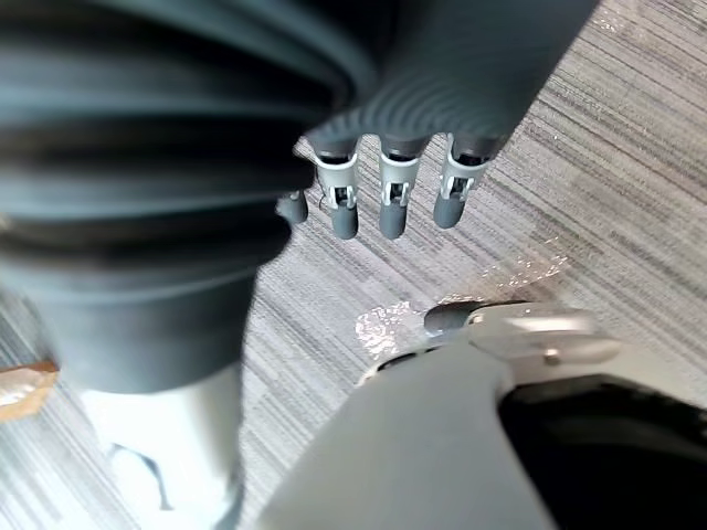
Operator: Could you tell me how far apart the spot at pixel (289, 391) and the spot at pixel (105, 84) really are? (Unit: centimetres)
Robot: 60.1 cm.
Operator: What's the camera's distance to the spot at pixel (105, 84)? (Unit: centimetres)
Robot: 4.3 cm.
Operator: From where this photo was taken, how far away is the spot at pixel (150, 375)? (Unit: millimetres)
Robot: 69 mm.
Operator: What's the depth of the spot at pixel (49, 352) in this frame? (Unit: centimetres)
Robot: 74.2 cm.
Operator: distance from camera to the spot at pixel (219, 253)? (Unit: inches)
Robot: 2.5 in.
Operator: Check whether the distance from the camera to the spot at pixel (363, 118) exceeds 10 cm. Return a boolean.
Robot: False
